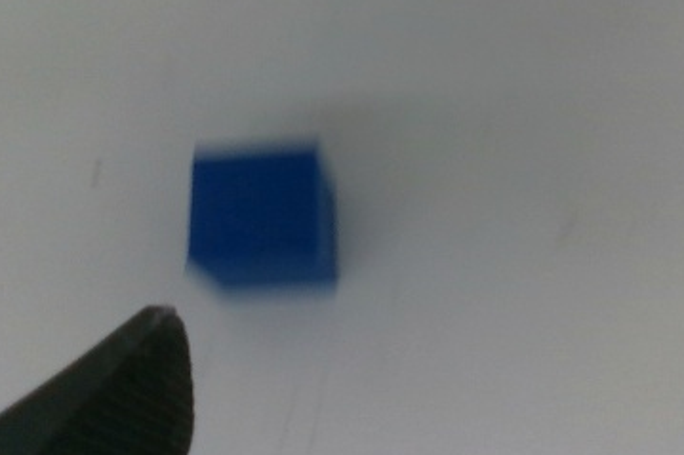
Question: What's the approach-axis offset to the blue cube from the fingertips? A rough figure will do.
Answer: About 19 cm.

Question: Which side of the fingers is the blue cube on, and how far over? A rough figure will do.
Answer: Left by 6 cm.

